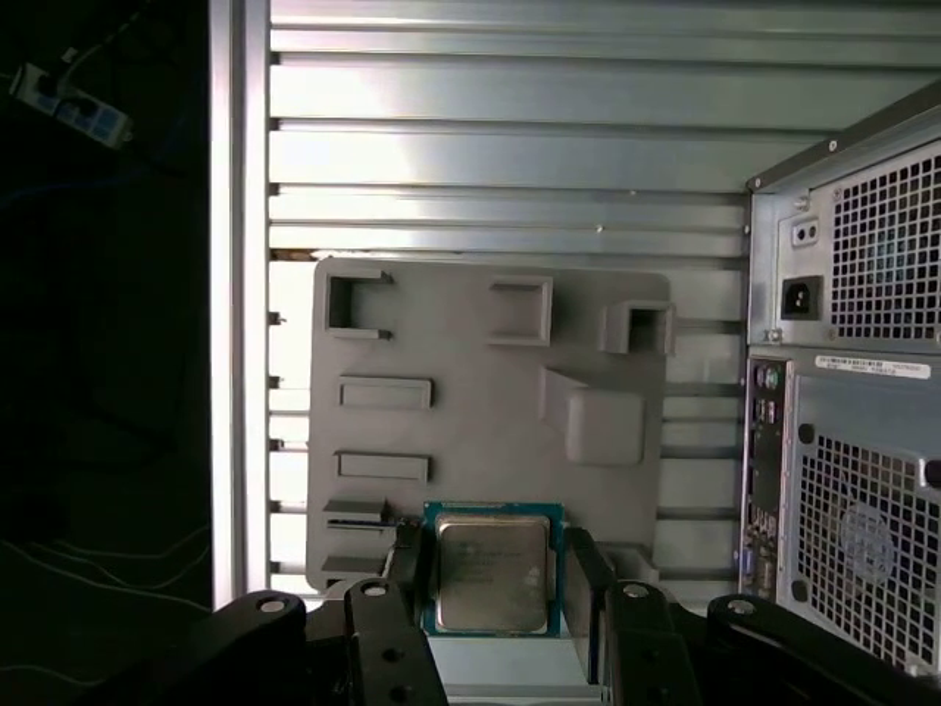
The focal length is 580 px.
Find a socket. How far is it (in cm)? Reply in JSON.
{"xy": [106, 124], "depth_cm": 116.9}
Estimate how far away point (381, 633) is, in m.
0.094
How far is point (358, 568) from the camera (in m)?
0.347
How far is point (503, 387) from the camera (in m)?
0.358
